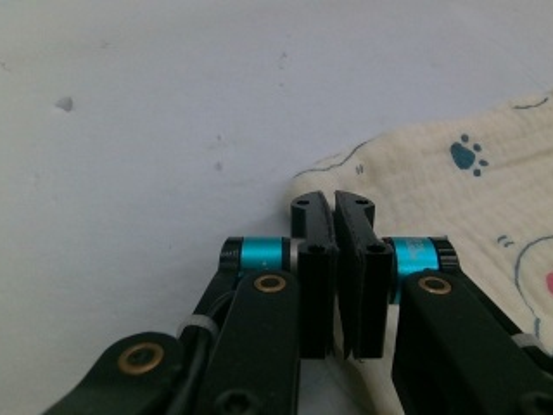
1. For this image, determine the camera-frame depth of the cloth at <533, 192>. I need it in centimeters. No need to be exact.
The cloth at <533, 192> sits about 14 centimeters away.
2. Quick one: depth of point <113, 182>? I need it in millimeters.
Looks like 122 millimeters.
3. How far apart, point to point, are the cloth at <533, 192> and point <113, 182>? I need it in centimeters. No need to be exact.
Around 15 centimeters, point to point.
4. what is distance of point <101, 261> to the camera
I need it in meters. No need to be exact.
About 0.11 meters from the camera.
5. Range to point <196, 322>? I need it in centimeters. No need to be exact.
About 7 centimeters from the camera.
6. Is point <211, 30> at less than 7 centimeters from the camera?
No
